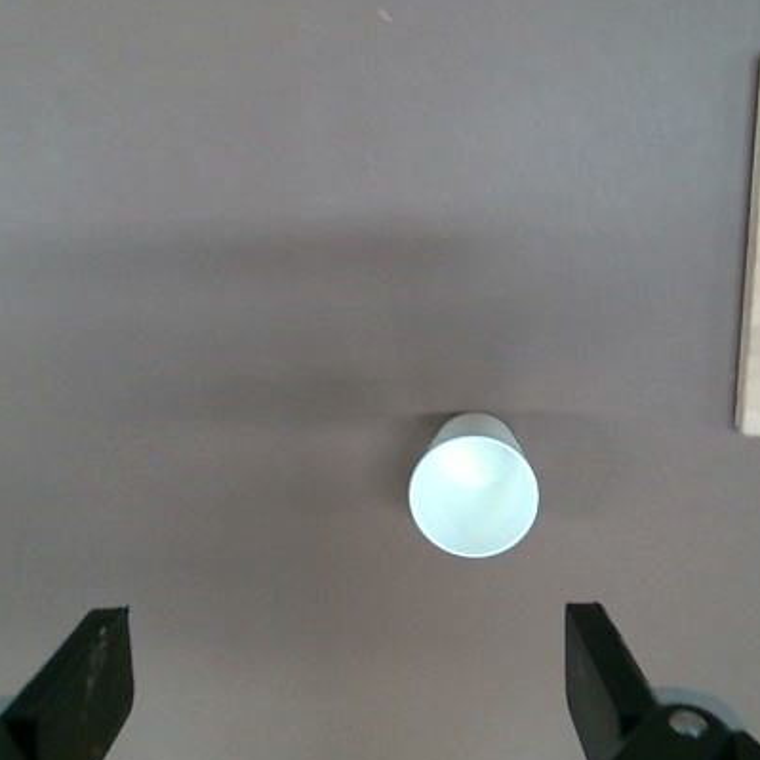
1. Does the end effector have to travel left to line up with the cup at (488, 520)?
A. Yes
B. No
B
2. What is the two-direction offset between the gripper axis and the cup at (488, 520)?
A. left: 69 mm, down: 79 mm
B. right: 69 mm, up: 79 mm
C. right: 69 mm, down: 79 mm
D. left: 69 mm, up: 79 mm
C
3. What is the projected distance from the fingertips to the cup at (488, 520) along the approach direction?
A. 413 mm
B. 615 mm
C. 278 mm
C
